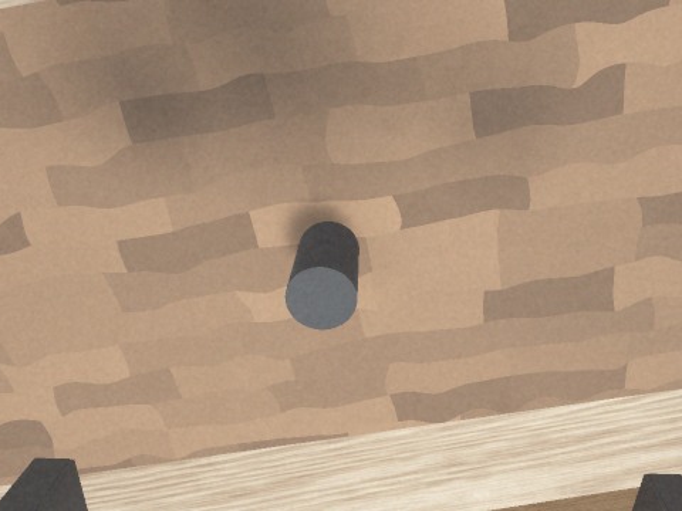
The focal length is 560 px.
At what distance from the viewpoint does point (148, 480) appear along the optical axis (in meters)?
0.326

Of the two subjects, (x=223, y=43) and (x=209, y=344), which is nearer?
(x=223, y=43)

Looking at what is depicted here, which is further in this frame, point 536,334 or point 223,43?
point 536,334

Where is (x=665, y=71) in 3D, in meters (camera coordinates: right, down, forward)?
(0.132, -0.075, 0.218)

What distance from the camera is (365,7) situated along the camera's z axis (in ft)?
0.704

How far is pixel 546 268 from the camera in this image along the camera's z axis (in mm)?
258

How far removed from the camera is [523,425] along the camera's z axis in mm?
299

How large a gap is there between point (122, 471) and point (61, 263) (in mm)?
130

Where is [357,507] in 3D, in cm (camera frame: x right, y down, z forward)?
(1.0, 14.9, 32.9)

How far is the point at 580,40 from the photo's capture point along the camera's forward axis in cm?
21.5

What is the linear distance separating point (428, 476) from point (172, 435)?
14.4 centimetres

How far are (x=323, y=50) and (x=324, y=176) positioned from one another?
0.052 meters

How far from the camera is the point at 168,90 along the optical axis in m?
0.232

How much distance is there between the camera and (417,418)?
0.980 ft

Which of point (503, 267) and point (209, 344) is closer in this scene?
point (503, 267)

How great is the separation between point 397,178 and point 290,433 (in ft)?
0.506

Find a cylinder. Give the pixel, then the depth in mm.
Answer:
[324, 277], 213 mm

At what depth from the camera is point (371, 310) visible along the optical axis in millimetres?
272
